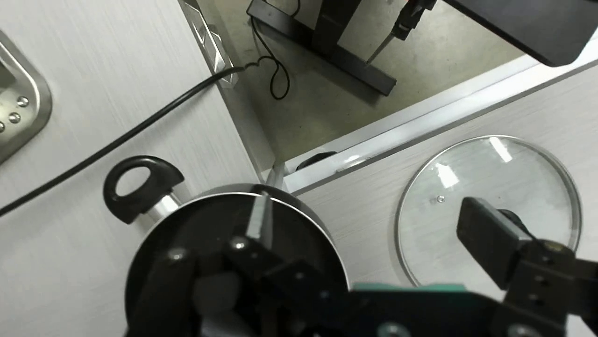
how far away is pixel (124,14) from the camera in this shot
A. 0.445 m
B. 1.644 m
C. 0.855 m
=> A.
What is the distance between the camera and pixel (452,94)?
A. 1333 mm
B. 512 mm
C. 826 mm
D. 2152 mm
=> A.
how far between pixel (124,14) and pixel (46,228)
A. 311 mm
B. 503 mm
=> A.
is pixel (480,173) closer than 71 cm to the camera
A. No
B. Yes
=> B.
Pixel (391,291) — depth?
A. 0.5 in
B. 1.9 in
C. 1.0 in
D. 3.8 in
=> D.
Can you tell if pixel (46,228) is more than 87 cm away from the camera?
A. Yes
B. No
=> B.
